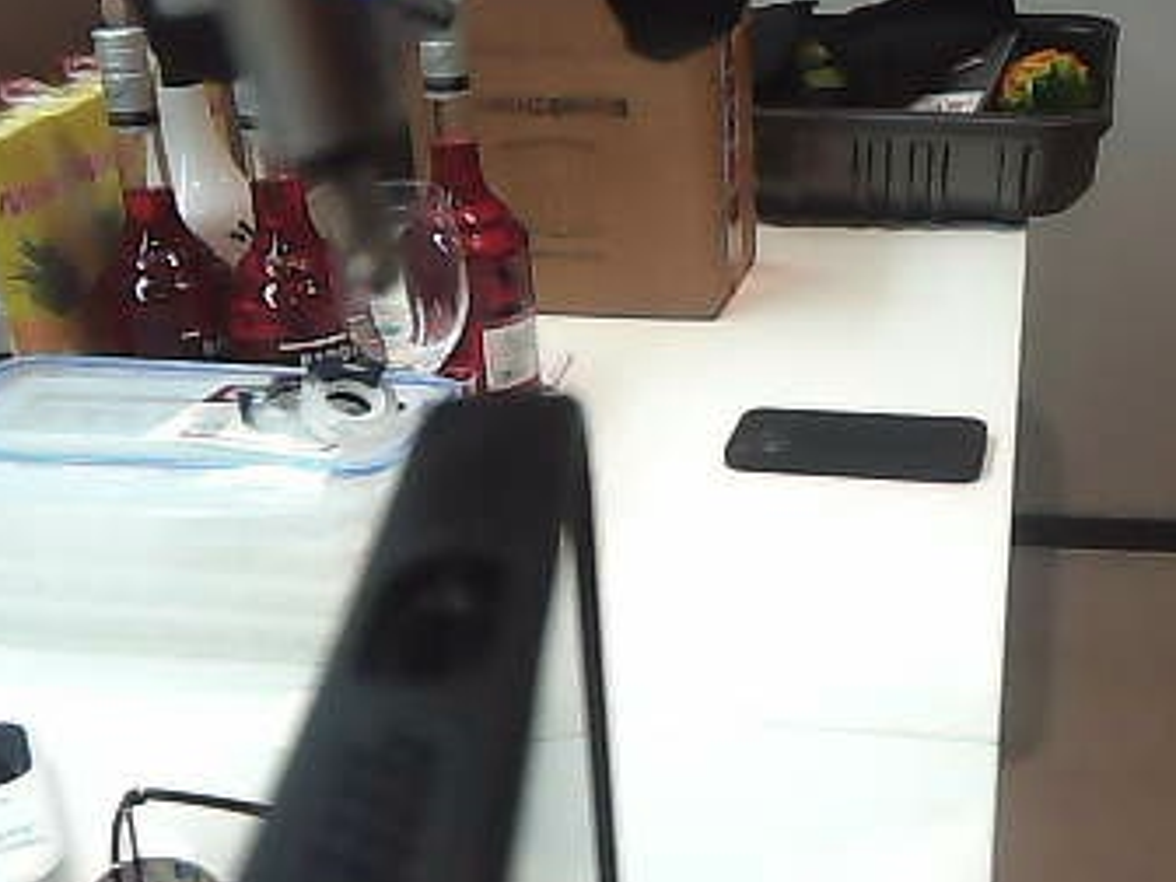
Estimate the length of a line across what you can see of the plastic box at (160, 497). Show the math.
Real span ≈ 16.2 cm
Edges: (151, 648), (168, 365)
Apparent span = sqrt((168 - 151)^2 + (648 - 365)^2) = 284 px
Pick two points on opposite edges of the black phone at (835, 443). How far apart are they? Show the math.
Real span ≈ 16.4 cm
Edges: (730, 438), (985, 451)
Apparent span = sqrt((985 - 730)^2 + (451 - 438)^2) = 255 px
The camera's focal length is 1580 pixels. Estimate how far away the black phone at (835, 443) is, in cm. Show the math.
Depth = focal length * real span / apparent span = 1580 * 16.4 / 255 = 101.6 cm
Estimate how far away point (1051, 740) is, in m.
1.948
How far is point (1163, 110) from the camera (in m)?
2.054
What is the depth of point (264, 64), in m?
0.080
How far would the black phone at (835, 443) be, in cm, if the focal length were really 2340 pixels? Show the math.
Depth = focal length * real span / apparent span = 2340 * 16.4 / 255 = 150.5 cm
